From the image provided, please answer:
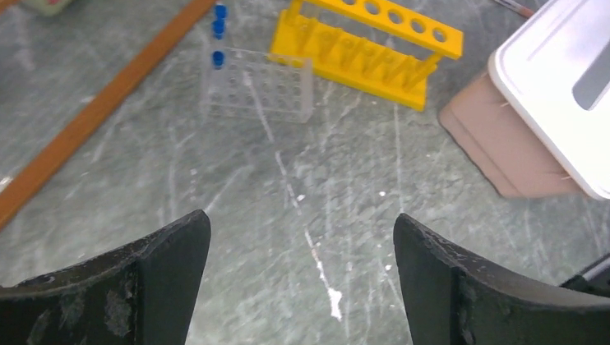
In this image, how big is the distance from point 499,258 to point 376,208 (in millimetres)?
203

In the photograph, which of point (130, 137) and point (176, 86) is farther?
point (176, 86)

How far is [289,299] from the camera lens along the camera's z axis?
40.1 cm

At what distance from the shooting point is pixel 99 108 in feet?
1.236

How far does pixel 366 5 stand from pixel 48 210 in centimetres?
41.9

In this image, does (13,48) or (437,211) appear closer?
(13,48)

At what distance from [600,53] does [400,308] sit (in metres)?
0.401

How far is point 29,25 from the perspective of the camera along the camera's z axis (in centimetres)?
39.6

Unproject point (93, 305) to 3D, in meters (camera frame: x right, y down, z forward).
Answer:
(-0.042, 0.027, 0.072)

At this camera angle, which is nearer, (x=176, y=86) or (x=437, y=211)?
(x=176, y=86)

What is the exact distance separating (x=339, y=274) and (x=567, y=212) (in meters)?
0.408

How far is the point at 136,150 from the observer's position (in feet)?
1.299

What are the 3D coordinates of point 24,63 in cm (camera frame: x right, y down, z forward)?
(-29.9, -11.6, 38.5)

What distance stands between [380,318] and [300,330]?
10.1 cm

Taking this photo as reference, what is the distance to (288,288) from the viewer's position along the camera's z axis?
1.325 ft

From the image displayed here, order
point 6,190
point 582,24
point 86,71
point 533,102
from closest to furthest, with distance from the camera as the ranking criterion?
1. point 6,190
2. point 533,102
3. point 86,71
4. point 582,24

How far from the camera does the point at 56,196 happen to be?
0.364 meters

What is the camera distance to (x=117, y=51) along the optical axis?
1.368 feet

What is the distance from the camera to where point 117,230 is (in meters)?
0.371

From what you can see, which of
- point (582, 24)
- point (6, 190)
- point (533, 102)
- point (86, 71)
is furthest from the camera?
point (582, 24)

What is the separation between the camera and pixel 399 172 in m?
0.484

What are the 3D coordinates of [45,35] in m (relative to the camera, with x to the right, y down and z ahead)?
(-0.287, -0.151, 0.398)

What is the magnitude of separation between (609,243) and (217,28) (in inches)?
26.76
